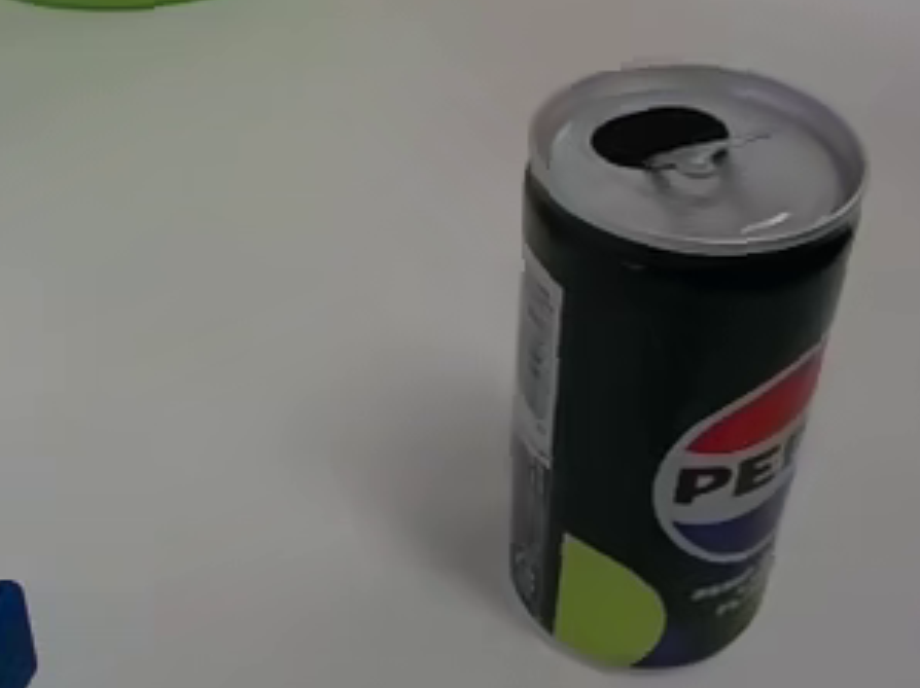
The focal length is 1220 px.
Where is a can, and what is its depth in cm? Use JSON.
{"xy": [683, 282], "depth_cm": 17.3}
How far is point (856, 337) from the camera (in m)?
0.305
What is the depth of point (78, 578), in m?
0.246
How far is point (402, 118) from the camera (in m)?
0.390
